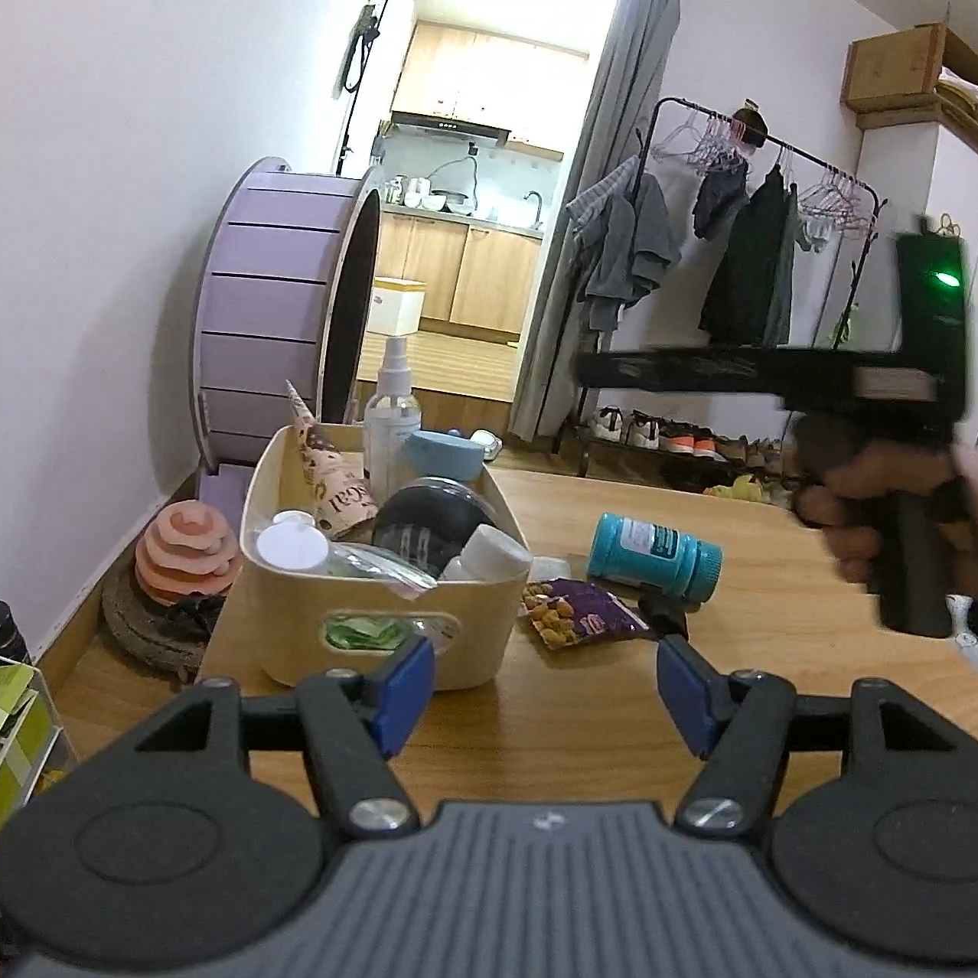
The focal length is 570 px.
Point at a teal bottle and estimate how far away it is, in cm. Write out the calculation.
Position in the image: (654, 556)
Edges: (592, 541), (717, 580)
Size in pixels = √((717 − 592)² + (580 − 541)²) = 131 px
True size ≈ 9.5 cm
Depth = focal length × true size / size in pixels = 570 × 9.5 / 131 = 41.3 cm
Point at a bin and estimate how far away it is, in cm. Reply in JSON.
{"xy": [337, 604], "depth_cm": 22.2}
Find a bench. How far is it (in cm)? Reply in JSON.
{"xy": [783, 651], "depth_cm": 37.5}
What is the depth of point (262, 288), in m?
0.918
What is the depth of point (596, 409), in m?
2.231
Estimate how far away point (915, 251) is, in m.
0.175
